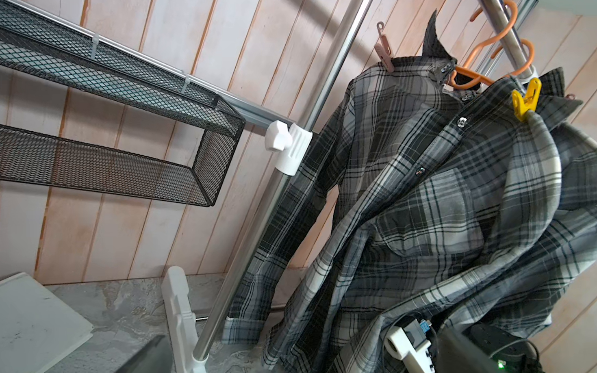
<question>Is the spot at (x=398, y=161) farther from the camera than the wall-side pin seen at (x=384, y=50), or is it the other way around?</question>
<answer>wall-side pin seen at (x=384, y=50)</answer>
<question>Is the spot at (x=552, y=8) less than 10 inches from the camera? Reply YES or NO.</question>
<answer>NO</answer>
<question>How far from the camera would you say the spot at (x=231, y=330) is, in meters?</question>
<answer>0.504</answer>
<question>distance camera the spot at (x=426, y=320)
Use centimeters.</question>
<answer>34.9</answer>
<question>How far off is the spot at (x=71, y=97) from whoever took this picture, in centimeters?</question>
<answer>38.0</answer>
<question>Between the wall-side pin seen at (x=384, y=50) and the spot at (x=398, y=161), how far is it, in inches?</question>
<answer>7.6</answer>
